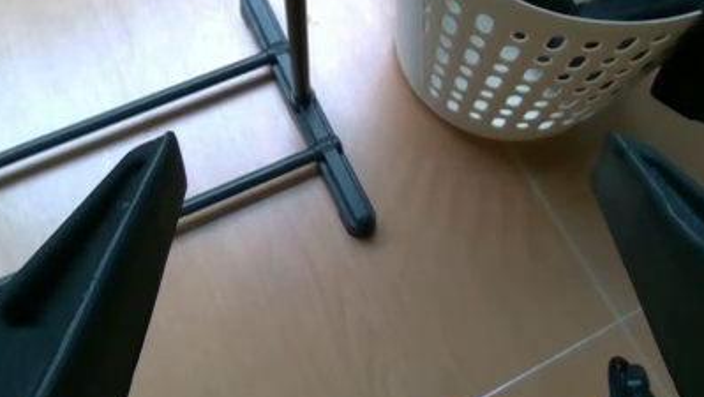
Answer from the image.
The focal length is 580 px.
Pixel (247, 396) lies at roughly 25 in from the camera.
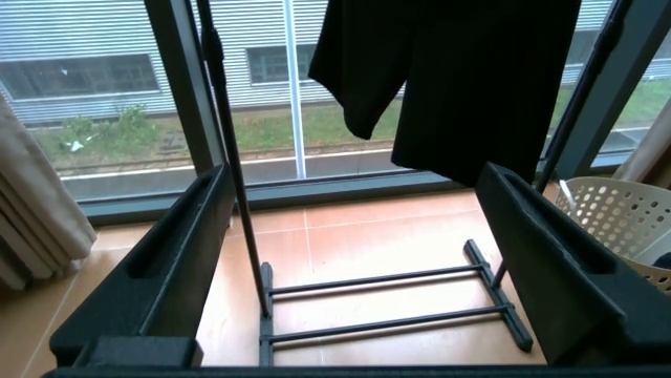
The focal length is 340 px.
Pixel (653, 18) lies at roughly 42 in from the camera.
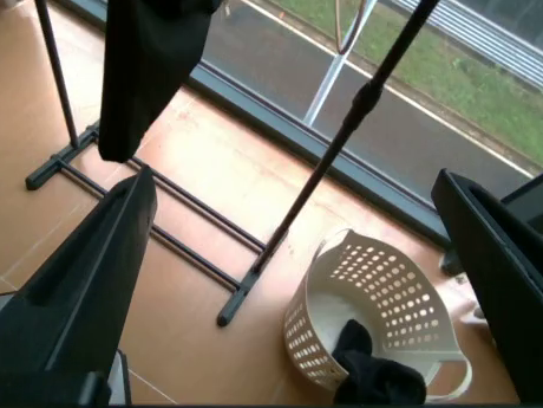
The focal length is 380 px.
Pixel (240, 291) lies at roughly 43 in from the camera.
